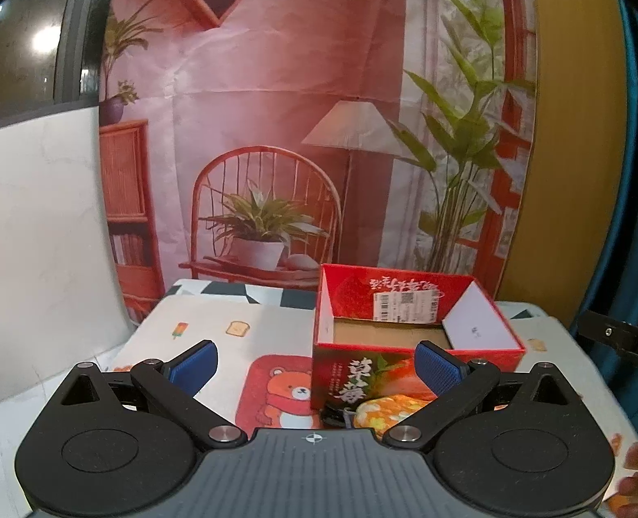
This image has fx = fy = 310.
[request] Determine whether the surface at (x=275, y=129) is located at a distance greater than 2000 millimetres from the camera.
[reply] no
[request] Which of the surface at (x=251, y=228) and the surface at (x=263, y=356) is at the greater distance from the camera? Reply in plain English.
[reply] That's the surface at (x=251, y=228).
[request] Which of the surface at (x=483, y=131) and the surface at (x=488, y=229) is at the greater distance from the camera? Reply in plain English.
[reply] The surface at (x=488, y=229) sits farther back.
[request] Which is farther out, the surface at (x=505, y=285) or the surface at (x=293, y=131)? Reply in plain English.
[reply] The surface at (x=505, y=285) is deeper.
